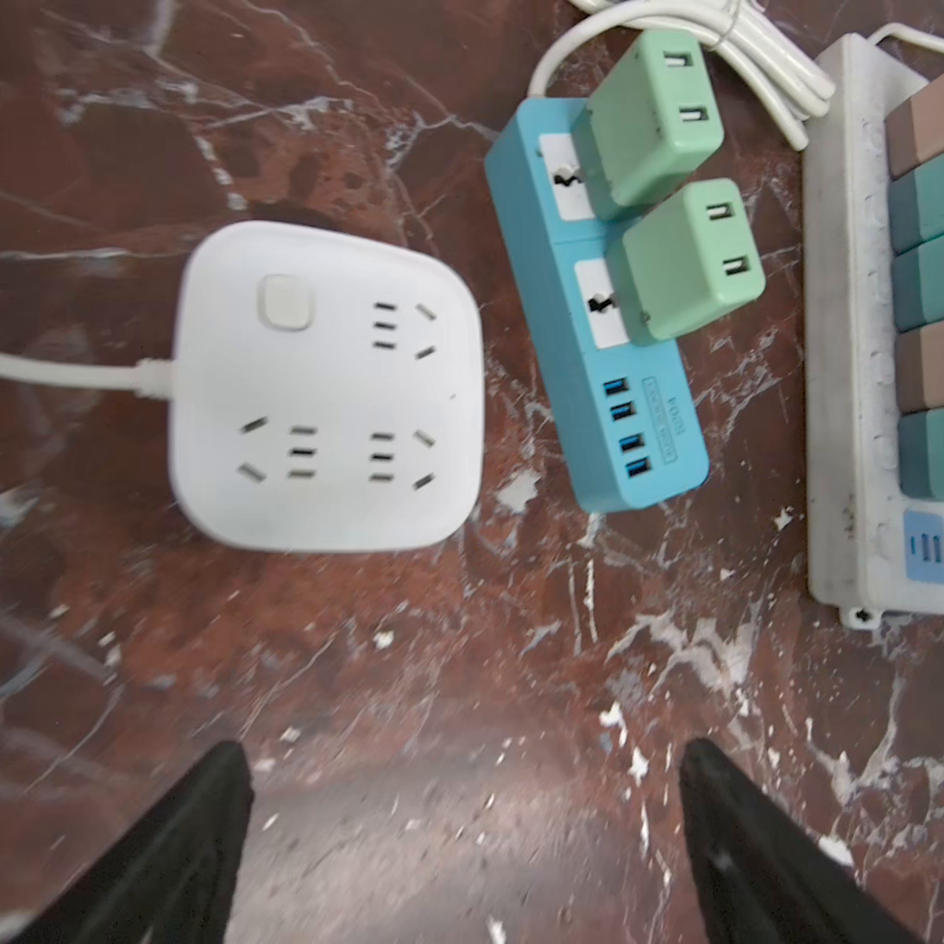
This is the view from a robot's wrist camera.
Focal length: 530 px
Q: If a robot asked for the item further left, in the camera's view, chose wrongly, which did it take, the blue power strip seen at <604, 343> or the white square power strip seen at <325, 384>?
A: The blue power strip
Q: If a detector's box slid from the white square power strip seen at <325, 384> onto the blue power strip seen at <604, 343> by mistake, did it slide left or right?
A: Right
Q: If a radar at the camera scanned the scene, which of the long white strip seen at <852, 368> or the white square power strip seen at <325, 384> would give the shorter echo delay?
A: The white square power strip
